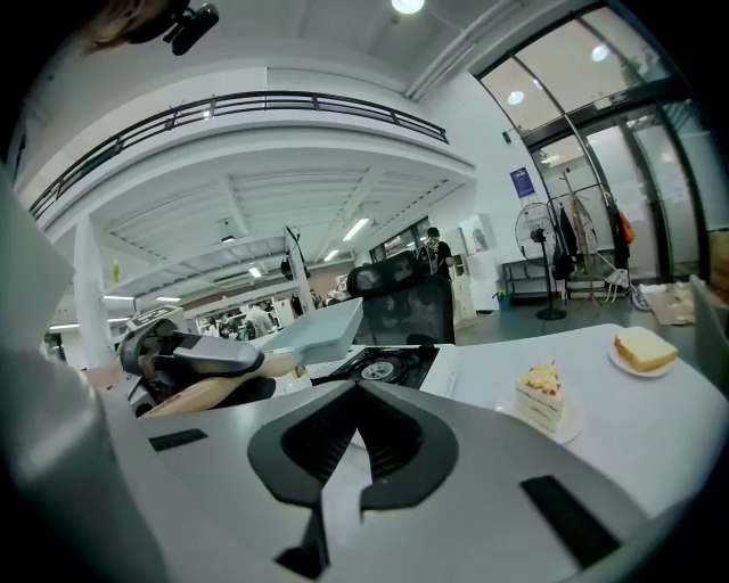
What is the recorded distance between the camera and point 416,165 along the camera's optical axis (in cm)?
189.4

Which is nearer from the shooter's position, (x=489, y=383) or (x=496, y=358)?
(x=489, y=383)

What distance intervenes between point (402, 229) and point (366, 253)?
1.16 meters

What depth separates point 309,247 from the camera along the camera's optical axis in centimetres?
399.8

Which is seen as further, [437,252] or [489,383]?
[437,252]

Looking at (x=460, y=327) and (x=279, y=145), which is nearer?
(x=279, y=145)

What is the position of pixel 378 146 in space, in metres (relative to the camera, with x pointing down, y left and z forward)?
(-1.642, -0.212, 1.549)

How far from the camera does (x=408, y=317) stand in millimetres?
711

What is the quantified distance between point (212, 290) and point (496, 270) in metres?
6.23

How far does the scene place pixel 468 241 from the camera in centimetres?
268.6

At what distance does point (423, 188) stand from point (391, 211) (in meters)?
1.00

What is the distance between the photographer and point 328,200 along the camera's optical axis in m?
2.75

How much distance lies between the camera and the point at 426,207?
3541mm

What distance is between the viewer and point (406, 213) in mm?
4029

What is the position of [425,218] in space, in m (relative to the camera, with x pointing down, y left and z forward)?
(-1.904, -1.627, 3.900)

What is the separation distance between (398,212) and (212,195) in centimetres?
385.1

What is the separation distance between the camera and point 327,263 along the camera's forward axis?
14.008 ft
